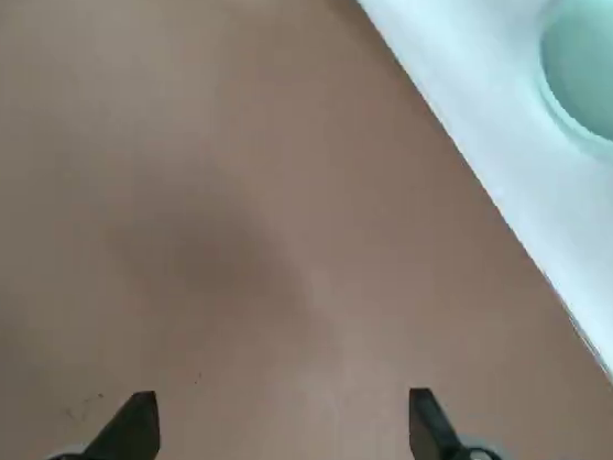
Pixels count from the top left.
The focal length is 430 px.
The distance between the lens and point (56, 167) is 38.2 centimeters.
The range from the camera to point (64, 111) is 39.2 centimeters.
Point (26, 427) lies at roughly 34.0 centimeters from the camera.
The estimated depth of point (90, 371) from the camera is 35.1 centimeters.
Point (122, 164) has a depth from the camera of 38.6 centimeters.
Point (583, 94) appears at a camera distance of 42.6 centimeters.
The image puts point (603, 179) at a depth of 41.6 centimeters.
The straight-line distance between point (603, 179) and point (56, 167) is 51.7 centimeters.
